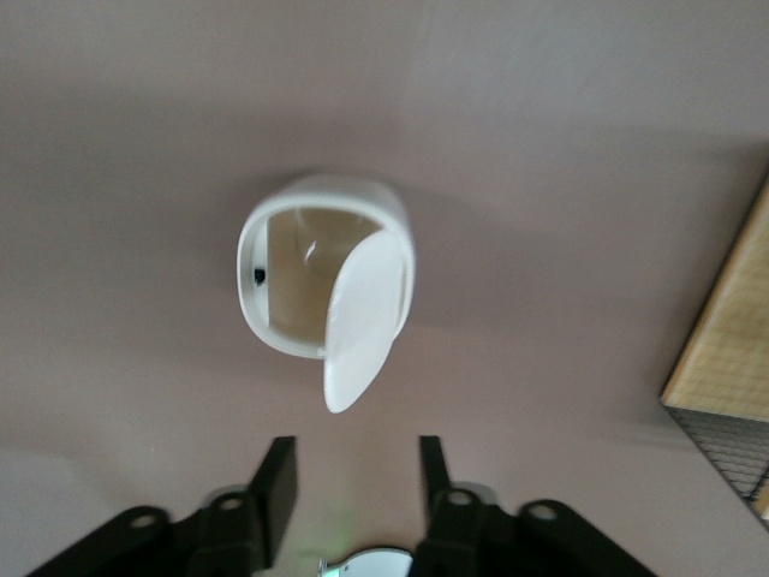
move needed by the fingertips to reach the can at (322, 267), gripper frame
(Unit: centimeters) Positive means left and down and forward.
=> 5.9, -3.5, 31.6
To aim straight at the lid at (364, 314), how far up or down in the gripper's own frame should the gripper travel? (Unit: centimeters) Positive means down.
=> -1.7
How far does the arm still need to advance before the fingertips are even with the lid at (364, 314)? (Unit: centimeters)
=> 15.6
